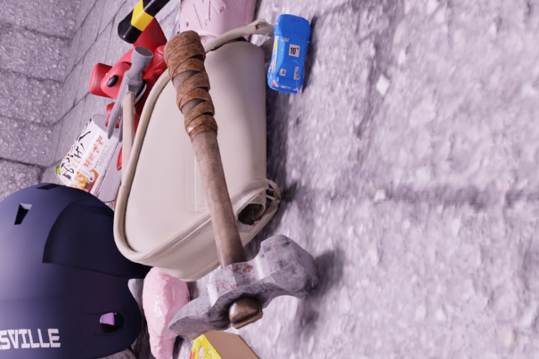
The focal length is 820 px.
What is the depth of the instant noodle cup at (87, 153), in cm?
145.5
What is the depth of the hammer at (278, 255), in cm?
70.9
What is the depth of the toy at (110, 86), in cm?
118.4
